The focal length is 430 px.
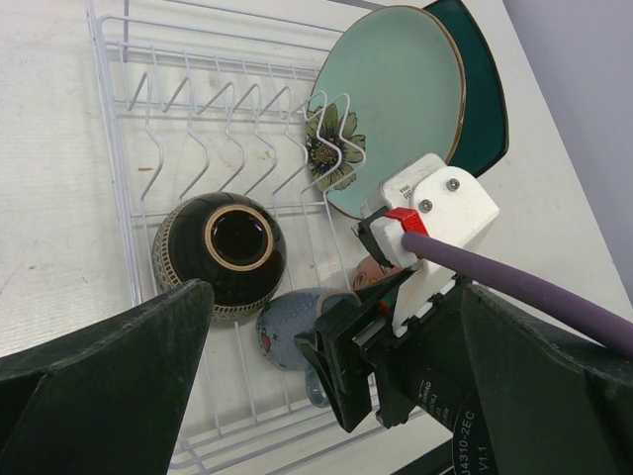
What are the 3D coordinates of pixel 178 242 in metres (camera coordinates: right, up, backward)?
(-0.105, -0.004, -0.337)

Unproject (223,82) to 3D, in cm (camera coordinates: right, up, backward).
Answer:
(-10.1, 16.9, -47.6)

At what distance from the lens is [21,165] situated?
14.49 inches

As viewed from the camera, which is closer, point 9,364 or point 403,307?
point 9,364

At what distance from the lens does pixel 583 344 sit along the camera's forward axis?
0.278 ft

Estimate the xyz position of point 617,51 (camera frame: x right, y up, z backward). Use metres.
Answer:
(0.515, 0.318, -0.690)

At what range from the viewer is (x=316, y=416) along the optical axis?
1.327 ft

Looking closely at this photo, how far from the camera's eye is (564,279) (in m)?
0.631

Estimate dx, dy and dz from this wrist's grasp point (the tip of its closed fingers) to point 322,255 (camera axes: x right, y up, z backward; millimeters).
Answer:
(1, -1, -313)

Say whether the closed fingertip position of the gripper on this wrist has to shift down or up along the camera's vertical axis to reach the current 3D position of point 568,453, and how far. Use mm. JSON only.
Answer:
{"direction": "down", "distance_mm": 20}

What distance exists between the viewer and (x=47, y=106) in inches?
15.41

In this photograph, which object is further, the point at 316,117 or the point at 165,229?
the point at 316,117

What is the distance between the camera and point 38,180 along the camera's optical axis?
0.369m

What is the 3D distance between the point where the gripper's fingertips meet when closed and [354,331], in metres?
0.062

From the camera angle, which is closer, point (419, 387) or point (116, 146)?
point (419, 387)

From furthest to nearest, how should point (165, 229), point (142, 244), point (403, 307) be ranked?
1. point (142, 244)
2. point (165, 229)
3. point (403, 307)

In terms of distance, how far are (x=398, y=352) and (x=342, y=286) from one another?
0.811ft

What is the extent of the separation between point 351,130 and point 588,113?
0.567 metres

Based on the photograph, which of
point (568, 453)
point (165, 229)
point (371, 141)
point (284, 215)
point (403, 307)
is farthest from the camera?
point (284, 215)

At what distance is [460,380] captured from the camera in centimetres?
19.6

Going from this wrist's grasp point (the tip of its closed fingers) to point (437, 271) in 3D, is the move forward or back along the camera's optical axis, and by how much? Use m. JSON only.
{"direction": "forward", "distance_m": 0.046}

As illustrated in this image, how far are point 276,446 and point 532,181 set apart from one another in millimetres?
558

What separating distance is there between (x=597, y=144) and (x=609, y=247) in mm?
190

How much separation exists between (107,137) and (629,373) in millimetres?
431

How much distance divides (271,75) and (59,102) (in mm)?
216

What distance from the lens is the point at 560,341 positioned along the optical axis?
0.086 m

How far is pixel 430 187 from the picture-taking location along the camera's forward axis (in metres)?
0.182
